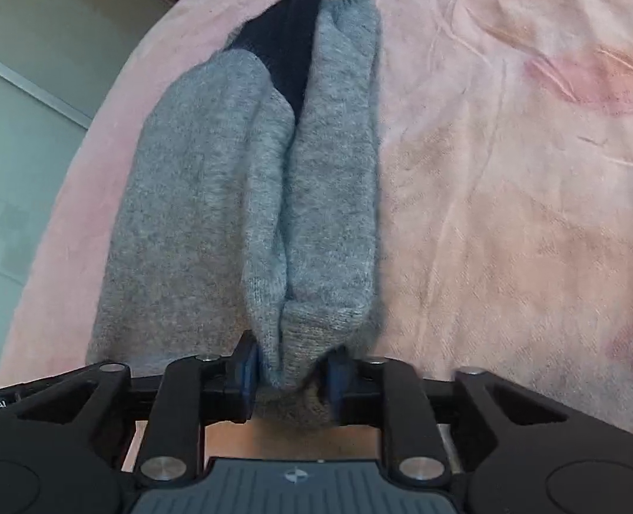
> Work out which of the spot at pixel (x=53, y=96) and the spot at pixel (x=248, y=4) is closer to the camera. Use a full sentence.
Between the spot at pixel (x=53, y=96) and the spot at pixel (x=248, y=4), the one that comes first in depth is the spot at pixel (x=248, y=4).
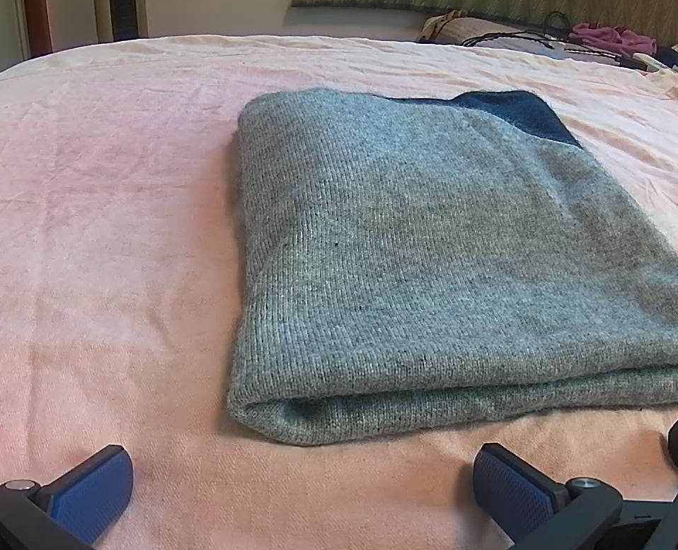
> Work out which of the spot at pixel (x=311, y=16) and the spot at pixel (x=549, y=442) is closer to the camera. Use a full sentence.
Between the spot at pixel (x=311, y=16) and the spot at pixel (x=549, y=442), the one that comes first in depth is the spot at pixel (x=549, y=442).
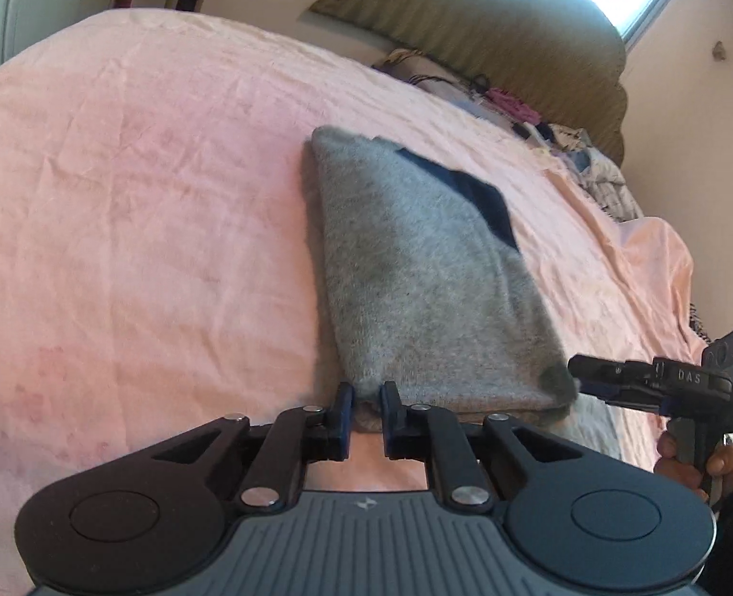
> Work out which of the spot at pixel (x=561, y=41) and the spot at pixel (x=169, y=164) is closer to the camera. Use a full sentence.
Between the spot at pixel (x=561, y=41) and the spot at pixel (x=169, y=164), the one that comes first in depth is the spot at pixel (x=169, y=164).
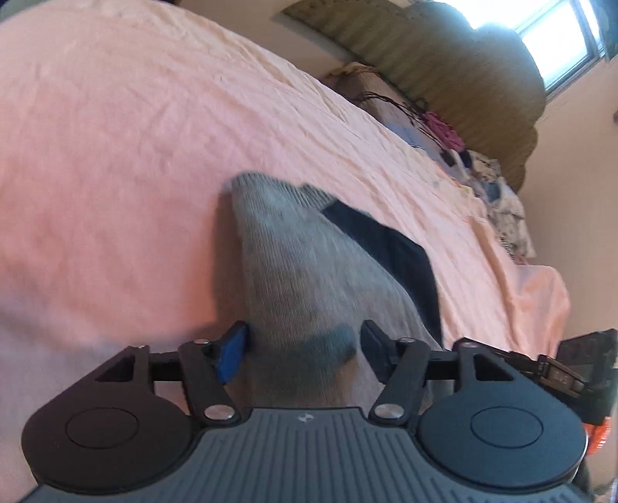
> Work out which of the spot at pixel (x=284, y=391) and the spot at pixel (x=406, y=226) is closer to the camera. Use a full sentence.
Between the spot at pixel (x=284, y=391) and the spot at pixel (x=406, y=226), the one that comes first in depth is the spot at pixel (x=284, y=391).
